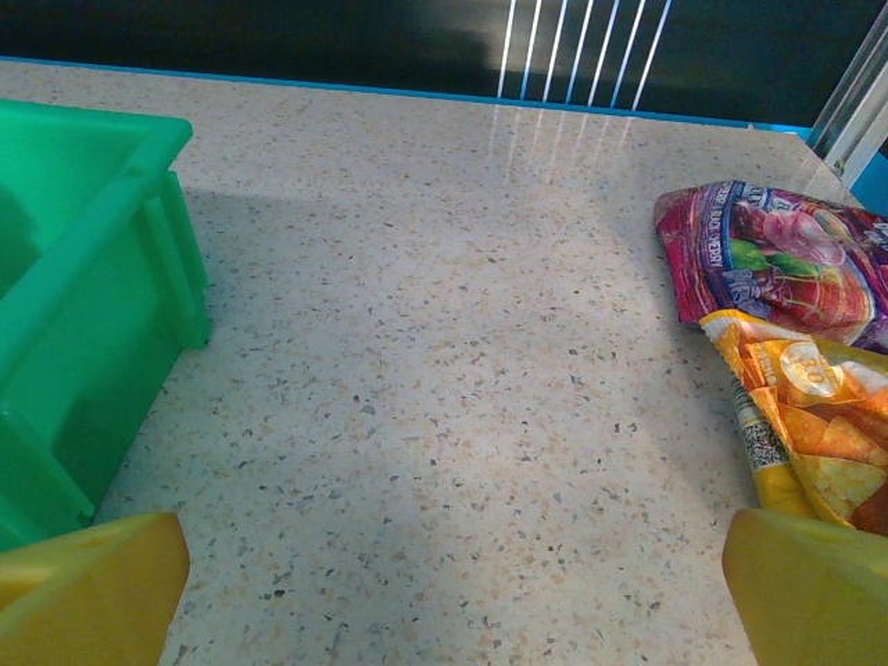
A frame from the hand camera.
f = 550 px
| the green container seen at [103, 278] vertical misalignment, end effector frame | 2.1cm up |
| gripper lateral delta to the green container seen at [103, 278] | 9.6cm to the left |
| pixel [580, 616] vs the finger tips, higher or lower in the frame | lower |
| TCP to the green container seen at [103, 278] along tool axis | 7.2cm |
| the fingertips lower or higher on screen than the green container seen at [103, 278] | lower |
